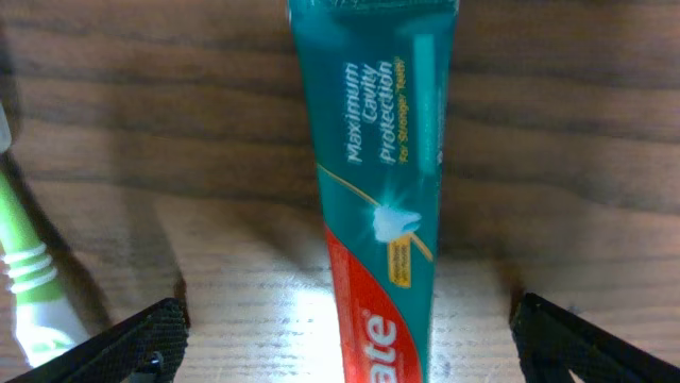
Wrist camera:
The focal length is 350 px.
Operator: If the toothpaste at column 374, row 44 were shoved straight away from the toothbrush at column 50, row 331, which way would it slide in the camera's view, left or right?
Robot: right
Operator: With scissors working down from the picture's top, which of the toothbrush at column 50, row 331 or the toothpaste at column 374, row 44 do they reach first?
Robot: the toothpaste
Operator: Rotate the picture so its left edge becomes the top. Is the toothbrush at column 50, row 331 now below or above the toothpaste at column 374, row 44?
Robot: above
